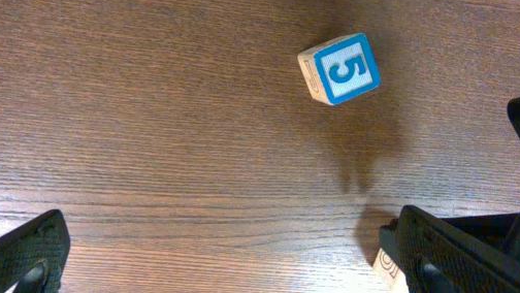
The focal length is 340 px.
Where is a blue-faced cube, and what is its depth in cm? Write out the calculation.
Pixel: (338, 65)
Endpoints: (329, 41), (351, 98)
Span in the image = √((351 − 329)² + (98 − 41)²) = 61 px
Physical span ≈ 3.2 cm
Depth = focal length × physical span ÷ span in the image = 340 × 3.2 ÷ 61 = 17.8 cm
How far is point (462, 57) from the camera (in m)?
0.21
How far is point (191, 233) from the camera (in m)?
0.21
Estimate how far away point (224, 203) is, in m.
0.21
